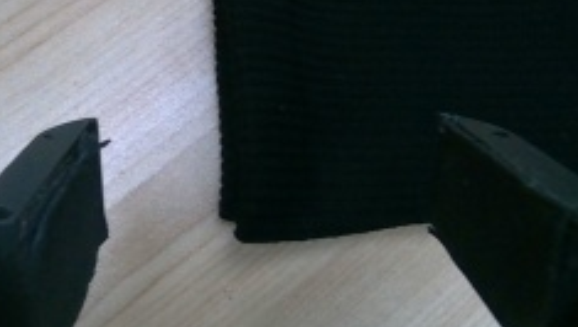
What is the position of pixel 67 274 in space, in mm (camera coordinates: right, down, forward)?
(-34, 17, 80)

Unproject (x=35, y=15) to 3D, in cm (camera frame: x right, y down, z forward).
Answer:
(-7.2, -4.2, 14.1)

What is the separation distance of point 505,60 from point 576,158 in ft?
0.114

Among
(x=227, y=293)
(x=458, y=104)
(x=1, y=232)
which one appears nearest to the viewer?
(x=1, y=232)

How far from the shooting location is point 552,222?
0.246 ft

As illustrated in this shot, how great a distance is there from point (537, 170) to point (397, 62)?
0.274ft

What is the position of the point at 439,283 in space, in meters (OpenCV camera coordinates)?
(0.040, 0.032, 0.155)

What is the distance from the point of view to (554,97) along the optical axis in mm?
169

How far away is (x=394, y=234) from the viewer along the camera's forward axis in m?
0.154

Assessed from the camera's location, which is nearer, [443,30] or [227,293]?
[227,293]

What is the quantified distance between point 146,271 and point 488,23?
0.124 m

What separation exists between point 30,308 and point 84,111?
8.4 centimetres

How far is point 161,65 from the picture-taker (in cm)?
14.7

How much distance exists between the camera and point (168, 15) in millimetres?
149

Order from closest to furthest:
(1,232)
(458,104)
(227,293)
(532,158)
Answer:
(1,232) < (532,158) < (227,293) < (458,104)

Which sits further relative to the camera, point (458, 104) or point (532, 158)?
point (458, 104)

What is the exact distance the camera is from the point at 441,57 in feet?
0.538

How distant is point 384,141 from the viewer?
15.7 centimetres

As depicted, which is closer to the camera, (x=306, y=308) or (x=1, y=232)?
(x=1, y=232)

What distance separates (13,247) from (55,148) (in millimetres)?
24

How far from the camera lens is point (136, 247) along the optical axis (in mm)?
139

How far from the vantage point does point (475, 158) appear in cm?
9.1

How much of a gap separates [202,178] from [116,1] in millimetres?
57
